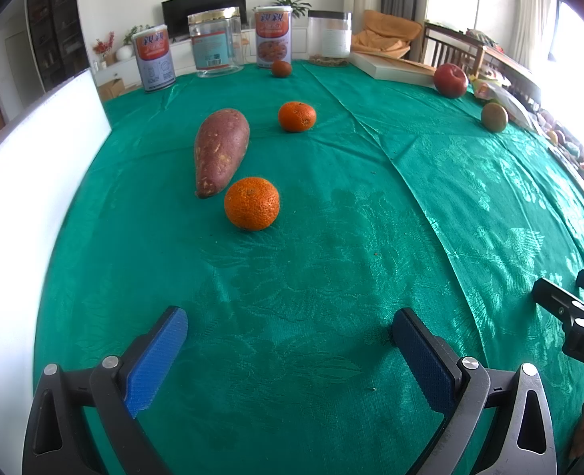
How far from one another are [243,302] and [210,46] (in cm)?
40.3

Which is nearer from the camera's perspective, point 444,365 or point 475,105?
point 444,365

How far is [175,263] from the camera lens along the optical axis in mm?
129

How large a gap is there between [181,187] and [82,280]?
9.9cm

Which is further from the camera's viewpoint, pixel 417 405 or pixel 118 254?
pixel 118 254

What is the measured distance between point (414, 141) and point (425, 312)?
17.7cm

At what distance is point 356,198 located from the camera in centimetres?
16.1

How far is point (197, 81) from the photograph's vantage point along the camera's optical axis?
32.9 centimetres

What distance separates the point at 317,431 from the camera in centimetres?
8.0

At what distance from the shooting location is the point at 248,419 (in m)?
0.083

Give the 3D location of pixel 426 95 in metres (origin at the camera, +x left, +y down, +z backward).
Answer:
(-0.226, -0.237, -0.318)

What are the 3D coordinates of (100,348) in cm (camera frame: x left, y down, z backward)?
(10.5, 6.1, -9.5)

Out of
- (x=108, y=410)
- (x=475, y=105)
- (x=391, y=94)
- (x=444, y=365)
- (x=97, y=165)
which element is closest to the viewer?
(x=108, y=410)

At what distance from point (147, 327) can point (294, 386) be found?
0.079m

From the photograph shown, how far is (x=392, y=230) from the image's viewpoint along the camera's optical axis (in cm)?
14.4

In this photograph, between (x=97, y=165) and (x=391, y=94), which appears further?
(x=391, y=94)

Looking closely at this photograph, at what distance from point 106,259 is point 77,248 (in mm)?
39

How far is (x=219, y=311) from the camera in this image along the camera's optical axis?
0.114 meters

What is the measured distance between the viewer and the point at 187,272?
126 millimetres

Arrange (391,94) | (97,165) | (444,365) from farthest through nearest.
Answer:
(391,94)
(97,165)
(444,365)

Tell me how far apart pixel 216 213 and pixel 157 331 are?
87mm

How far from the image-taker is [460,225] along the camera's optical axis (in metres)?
0.148

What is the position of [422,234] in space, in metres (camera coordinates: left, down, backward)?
(-0.084, -0.002, -0.143)
